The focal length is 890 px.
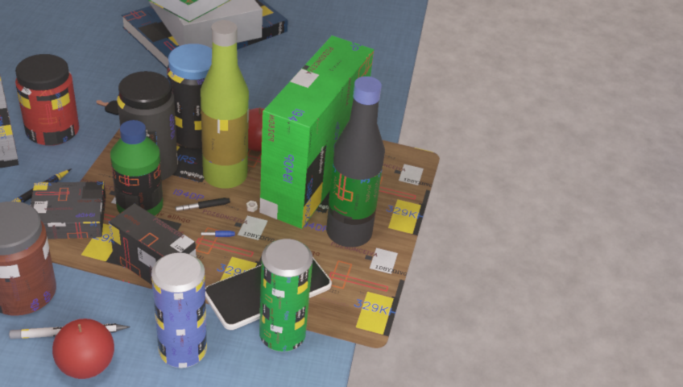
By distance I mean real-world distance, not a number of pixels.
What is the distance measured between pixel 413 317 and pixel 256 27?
0.868m

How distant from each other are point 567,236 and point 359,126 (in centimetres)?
136.4

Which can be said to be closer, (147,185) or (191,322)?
(191,322)

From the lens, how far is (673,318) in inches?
81.55

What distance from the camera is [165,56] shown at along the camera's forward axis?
4.478ft

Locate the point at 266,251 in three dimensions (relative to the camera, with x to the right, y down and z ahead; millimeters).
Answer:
(-77, 61, 921)

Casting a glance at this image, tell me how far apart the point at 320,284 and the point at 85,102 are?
1.586ft

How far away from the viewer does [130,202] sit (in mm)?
1106

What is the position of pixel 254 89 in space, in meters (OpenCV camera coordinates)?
(-0.132, -0.159, 1.355)

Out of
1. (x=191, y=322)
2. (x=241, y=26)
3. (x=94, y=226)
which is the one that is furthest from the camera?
(x=241, y=26)

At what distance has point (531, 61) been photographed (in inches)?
111.01

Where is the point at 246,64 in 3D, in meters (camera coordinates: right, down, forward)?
(-0.149, -0.204, 1.401)

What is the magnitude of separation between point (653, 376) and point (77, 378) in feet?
4.618

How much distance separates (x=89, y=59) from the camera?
1.375 metres

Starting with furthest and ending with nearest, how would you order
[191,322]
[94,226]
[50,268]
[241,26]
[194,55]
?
[241,26] → [194,55] → [94,226] → [50,268] → [191,322]

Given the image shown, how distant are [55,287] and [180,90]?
305 mm

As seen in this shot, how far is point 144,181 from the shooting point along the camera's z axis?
3.563 feet

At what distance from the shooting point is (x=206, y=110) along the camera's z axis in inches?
43.52

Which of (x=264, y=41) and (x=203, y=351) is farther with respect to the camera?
(x=264, y=41)

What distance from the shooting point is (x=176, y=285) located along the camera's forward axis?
2.893ft

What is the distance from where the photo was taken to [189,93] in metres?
1.165

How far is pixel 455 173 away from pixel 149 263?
4.817ft
